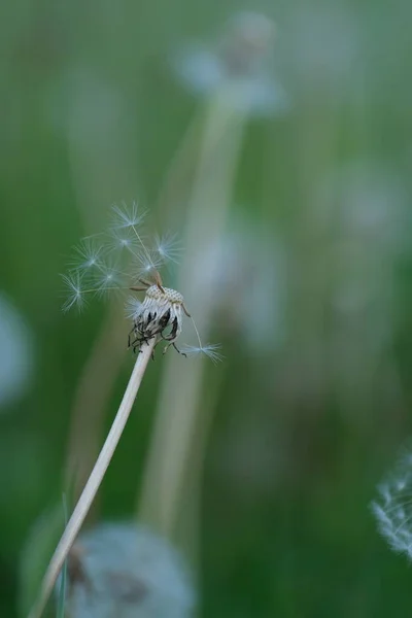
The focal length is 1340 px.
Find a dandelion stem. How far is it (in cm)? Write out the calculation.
Position in the image: (191, 376)
Edge pixels: (163, 530), (221, 92)
Apparent span = sqrt((221 - 163)^2 + (530 - 92)^2) = 442 px
True span ≈ 11.5 cm
Depth = focal length * true span / apparent span = 1340 * 11.5 / 442 = 34.9 cm
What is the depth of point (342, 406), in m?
0.383
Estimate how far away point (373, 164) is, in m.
0.455
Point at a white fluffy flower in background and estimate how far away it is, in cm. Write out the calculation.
Position in the image: (249, 284)
Edge pixels: (236, 216), (261, 354)
Apparent span = sqrt((261 - 236)^2 + (354 - 216)^2) = 140 px
True span ≈ 4.1 cm
Depth = focal length * true span / apparent span = 1340 * 4.1 / 140 = 39.2 cm
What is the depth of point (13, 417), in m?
0.344
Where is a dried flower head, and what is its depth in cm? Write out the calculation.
Position in the image: (135, 275)
Edge pixels: (96, 236), (213, 359)
Apparent span = sqrt((213 - 96)^2 + (359 - 236)^2) = 170 px
True span ≈ 3.1 cm
Depth = focal length * true span / apparent span = 1340 * 3.1 / 170 = 24.4 cm
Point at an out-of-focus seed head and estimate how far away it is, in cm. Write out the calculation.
Position in the image: (236, 66)
Edge pixels: (187, 44), (287, 98)
Apparent span = sqrt((287 - 187)^2 + (98 - 44)^2) = 114 px
True span ≈ 3.4 cm
Depth = focal length * true span / apparent span = 1340 * 3.4 / 114 = 40.0 cm
